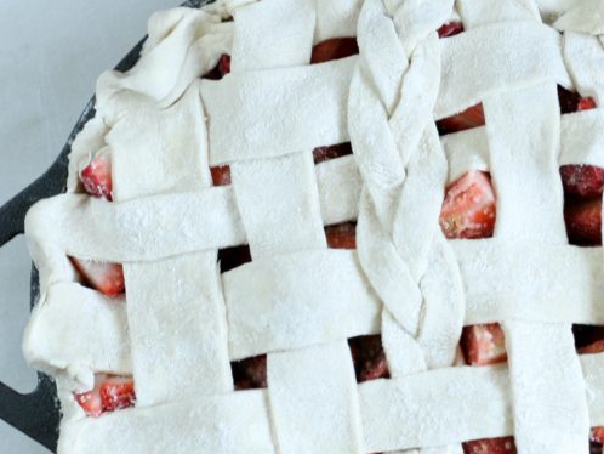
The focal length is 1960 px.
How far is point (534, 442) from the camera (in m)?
0.729
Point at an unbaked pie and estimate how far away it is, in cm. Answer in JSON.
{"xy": [403, 295], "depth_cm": 72.2}
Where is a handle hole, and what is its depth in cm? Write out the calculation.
Pixel: (7, 315)
Edge pixels: (7, 242), (10, 386)
Span in the image = √((10 - 7)² + (386 - 242)²) = 144 px
True span ≈ 6.3 cm
Distance from the camera = focal length · true span / span in the image = 1960 · 6.3 / 144 = 85.8 cm
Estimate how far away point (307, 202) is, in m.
0.728
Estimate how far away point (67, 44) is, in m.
0.860
